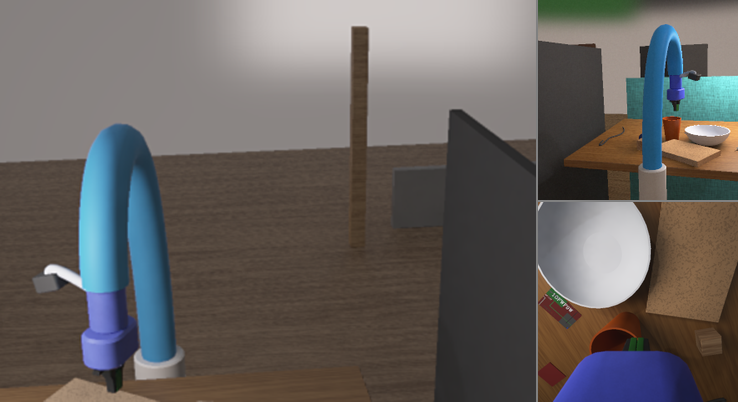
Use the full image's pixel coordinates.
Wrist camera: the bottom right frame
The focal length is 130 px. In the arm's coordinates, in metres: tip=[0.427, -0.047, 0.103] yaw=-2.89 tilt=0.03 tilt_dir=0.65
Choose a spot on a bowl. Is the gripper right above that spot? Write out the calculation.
Bowl: pixel (591, 250)
Spot straight below the gripper: (643, 304)
Gap right in the image ≈ -0.100 m
Gap up in the image ≈ 0.112 m
Image right, in the arm's axes = (cos(yaw), sin(yaw)) = (cos(-2.89), sin(-2.89)) = (-0.969, -0.249)
Image up, in the arm's axes = (-sin(yaw), cos(yaw)) = (0.249, -0.969)
Move = gap right · image right + gap up · image up = -0.100 · (-0.969, -0.249) + 0.112 · (0.249, -0.969) = (0.125, -0.084) m
Goal = tip + move = (0.427, -0.047) + (0.125, -0.084) = (0.552, -0.131) m
Distance to move = √(0.125² + (-0.084)²) = 0.151 m
Lined up (within 0.02 m)? 0.151 ≥ 0.02, so no
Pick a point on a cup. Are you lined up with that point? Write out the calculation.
Cup: pixel (616, 336)
Spot straight below the gripper: (643, 304)
Gap right in the image ≈ -0.060 m
Gap up in the image ≈ -0.065 m
Image right, in the arm's axes = (cos(yaw), sin(yaw)) = (cos(-2.89), sin(-2.89)) = (-0.969, -0.249)
Image up, in the arm's axes = (-sin(yaw), cos(yaw)) = (0.249, -0.969)
Move = gap right · image right + gap up · image up = -0.060 · (-0.969, -0.249) + (-0.065) · (0.249, -0.969) = (0.042, 0.078) m
Goal = tip + move = (0.427, -0.047) + (0.042, 0.078) = (0.469, 0.031) m
Distance to move = √(0.042² + 0.078²) = 0.089 m
Lined up (within 0.02 m)? 0.089 ≥ 0.02, so no
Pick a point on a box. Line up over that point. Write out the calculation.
Box: pixel (696, 257)
Spot straight below the gripper: (643, 304)
Gap right in the image ≈ 0.097 m
Gap up in the image ≈ 0.096 m
Image right, in the arm's axes = (cos(yaw), sin(yaw)) = (cos(-2.89), sin(-2.89)) = (-0.969, -0.249)
Image up, in the arm's axes = (-sin(yaw), cos(yaw)) = (0.249, -0.969)
Move = gap right · image right + gap up · image up = 0.097 · (-0.969, -0.249) + 0.096 · (0.249, -0.969) = (-0.070, -0.117) m
Goal = tip + move = (0.427, -0.047) + (-0.070, -0.117) = (0.357, -0.164) m
Distance to move = √((-0.070)² + (-0.117)²) = 0.136 m
Lined up before moving (within 0.02 m)? 0.136 ≥ 0.02, so no
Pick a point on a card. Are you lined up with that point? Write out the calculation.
Card: pixel (559, 308)
Spot straight below the gripper: (643, 304)
Gap right in the image ≈ -0.189 m
Gap up in the image ≈ -0.010 m
Image right, in the arm's axes = (cos(yaw), sin(yaw)) = (cos(-2.89), sin(-2.89)) = (-0.969, -0.249)
Image up, in the arm's axes = (-sin(yaw), cos(yaw)) = (0.249, -0.969)
Move = gap right · image right + gap up · image up = -0.189 · (-0.969, -0.249) + (-0.010) · (0.249, -0.969) = (0.181, 0.057) m
Goal = tip + move = (0.427, -0.047) + (0.181, 0.057) = (0.608, 0.010) m
Distance to move = √(0.181² + 0.057²) = 0.190 m
Lined up (within 0.02 m)? 0.190 ≥ 0.02, so no
